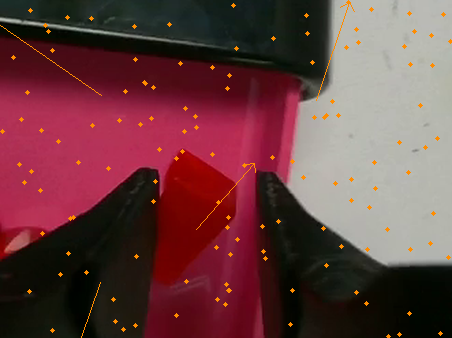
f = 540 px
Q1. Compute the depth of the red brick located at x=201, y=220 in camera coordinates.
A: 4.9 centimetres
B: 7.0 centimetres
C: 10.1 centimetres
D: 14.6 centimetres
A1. D

